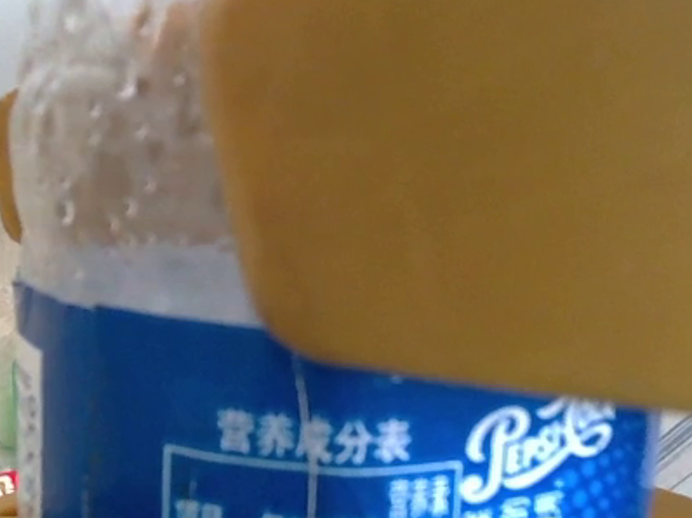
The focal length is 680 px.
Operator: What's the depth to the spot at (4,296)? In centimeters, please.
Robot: 48.2
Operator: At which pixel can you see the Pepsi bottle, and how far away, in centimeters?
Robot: (329,496), 4.6 centimetres
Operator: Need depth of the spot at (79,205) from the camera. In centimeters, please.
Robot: 5.3
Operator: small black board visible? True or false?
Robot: False.
